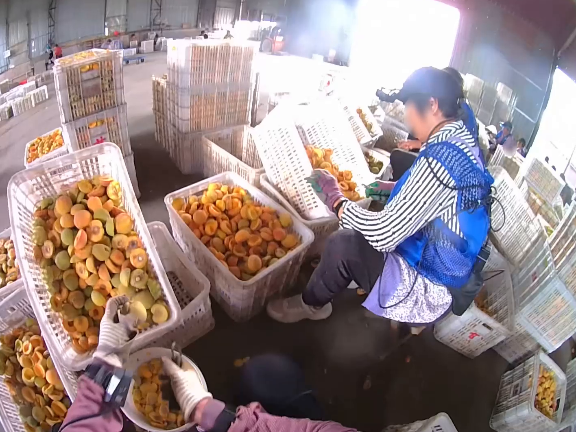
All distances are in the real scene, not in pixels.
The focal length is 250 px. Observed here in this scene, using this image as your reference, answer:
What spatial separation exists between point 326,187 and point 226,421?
0.697m

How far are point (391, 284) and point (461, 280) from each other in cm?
25.2

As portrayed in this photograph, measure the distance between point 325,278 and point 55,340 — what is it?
2.386 ft

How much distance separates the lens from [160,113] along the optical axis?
5.096 ft

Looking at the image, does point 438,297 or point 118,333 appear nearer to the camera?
point 118,333

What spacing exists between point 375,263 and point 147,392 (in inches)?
28.63

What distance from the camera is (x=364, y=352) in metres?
0.853

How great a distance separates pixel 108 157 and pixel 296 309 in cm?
83.4

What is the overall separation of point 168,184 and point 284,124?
85.3 centimetres

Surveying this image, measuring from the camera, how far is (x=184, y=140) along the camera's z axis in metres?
1.380

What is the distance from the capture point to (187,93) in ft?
3.830

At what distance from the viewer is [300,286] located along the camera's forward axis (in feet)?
3.541

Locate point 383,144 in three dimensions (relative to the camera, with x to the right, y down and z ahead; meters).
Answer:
(0.911, -0.670, 2.169)

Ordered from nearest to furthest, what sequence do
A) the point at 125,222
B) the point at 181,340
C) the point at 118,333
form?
1. the point at 118,333
2. the point at 125,222
3. the point at 181,340

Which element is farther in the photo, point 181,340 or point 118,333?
point 181,340

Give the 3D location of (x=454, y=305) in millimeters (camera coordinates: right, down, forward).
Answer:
(527, 275, 616)

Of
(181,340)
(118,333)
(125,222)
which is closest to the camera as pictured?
(118,333)

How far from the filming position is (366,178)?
3.758 feet

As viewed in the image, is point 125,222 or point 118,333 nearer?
point 118,333

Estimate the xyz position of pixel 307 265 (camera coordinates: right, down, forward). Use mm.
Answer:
(88, 222, 1107)

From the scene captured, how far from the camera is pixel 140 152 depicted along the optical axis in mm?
1946

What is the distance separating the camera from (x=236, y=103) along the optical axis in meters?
1.399

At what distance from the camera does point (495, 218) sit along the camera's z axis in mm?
1004
